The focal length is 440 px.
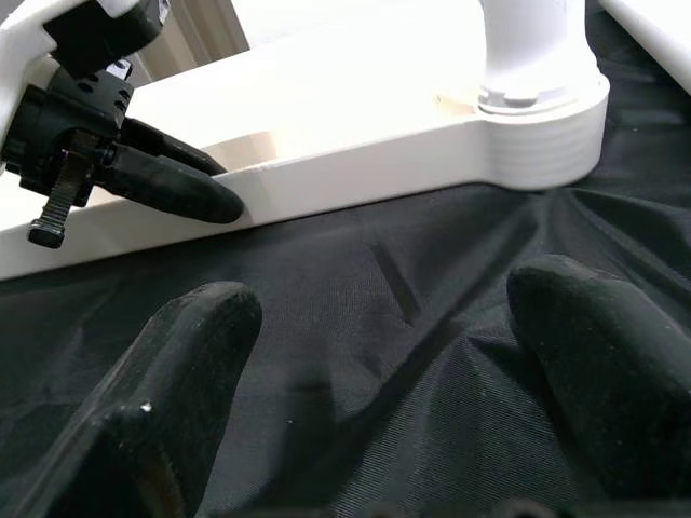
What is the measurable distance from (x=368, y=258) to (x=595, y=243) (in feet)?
0.260

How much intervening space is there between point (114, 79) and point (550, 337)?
0.193 m

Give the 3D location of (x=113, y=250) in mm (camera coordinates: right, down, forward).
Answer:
(-124, -2, 230)

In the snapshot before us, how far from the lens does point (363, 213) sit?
200 millimetres

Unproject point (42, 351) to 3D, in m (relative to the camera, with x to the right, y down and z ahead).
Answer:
(-0.132, 0.042, 0.187)

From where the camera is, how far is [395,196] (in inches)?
7.87

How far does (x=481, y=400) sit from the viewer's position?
105 mm

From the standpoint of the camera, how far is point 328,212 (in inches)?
8.30

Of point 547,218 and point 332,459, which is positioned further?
point 547,218

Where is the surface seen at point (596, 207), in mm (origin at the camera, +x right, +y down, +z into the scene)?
(88, -17, 153)

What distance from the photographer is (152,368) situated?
0.208 ft

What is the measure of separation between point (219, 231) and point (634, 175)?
18.2cm

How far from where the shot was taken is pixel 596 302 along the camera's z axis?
71mm

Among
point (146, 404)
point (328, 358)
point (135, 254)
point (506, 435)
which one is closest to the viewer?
point (146, 404)

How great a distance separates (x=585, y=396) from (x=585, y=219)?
97mm

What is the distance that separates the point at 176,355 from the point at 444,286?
0.329 ft

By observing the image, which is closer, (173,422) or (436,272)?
(173,422)

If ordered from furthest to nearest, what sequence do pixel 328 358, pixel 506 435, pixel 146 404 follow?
pixel 328 358 > pixel 506 435 > pixel 146 404

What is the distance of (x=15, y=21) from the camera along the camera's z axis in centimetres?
13.5

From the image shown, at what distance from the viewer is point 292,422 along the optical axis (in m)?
0.122

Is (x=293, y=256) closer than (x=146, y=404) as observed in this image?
No

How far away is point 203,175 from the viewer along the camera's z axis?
0.197 meters

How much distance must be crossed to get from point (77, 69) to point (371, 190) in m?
0.125
